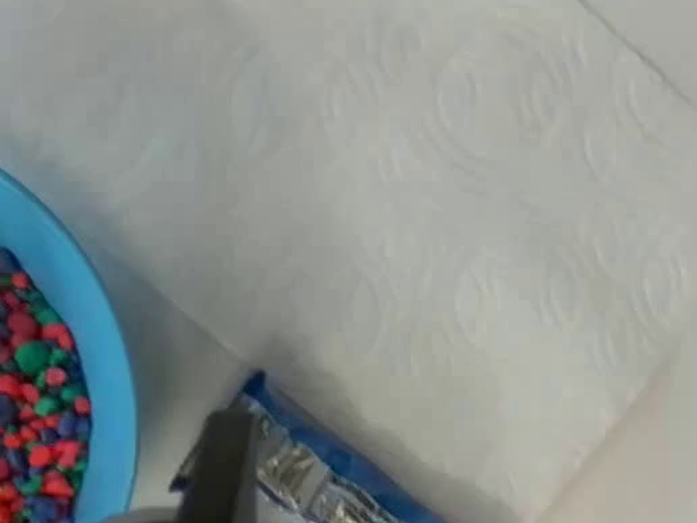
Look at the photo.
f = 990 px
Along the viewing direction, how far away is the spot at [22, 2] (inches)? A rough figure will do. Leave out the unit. 13
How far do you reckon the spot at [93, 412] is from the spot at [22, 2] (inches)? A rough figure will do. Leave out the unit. 6
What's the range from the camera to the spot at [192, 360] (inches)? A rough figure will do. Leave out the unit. 14
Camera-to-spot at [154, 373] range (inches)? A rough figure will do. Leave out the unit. 13
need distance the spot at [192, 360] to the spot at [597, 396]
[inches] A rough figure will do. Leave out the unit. 6
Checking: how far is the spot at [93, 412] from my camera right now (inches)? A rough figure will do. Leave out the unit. 12
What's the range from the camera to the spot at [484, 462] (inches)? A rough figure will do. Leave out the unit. 14
